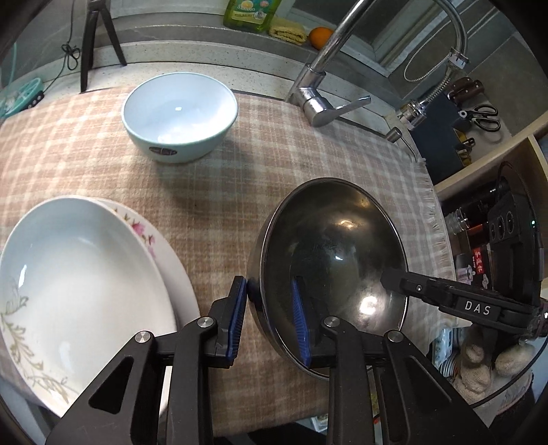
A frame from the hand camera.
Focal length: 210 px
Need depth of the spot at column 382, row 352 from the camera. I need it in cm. 6.2 cm
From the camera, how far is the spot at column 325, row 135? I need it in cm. 29.9 cm
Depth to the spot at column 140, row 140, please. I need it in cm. 13.2 cm
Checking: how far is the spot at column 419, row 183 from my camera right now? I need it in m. 0.399 m
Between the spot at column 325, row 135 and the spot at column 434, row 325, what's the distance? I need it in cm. 41.6 cm
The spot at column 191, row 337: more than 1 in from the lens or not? yes
